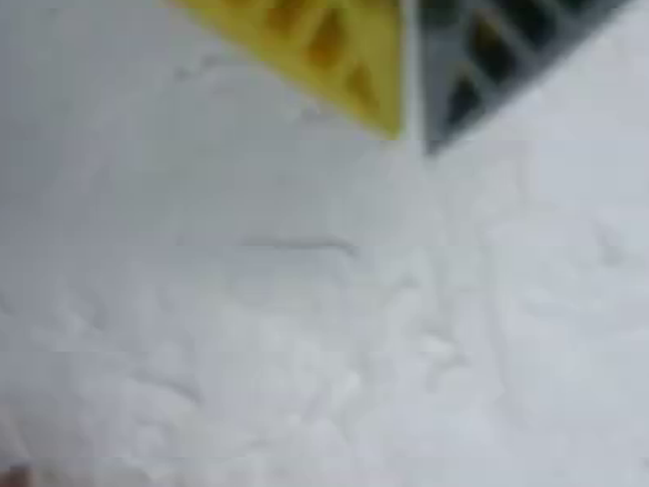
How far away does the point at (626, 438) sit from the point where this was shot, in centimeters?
13.4 cm
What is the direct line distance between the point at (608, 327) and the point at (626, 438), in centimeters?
2.1 cm
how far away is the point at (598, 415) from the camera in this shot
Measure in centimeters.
13.5 cm
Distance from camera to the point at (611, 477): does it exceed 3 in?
Yes
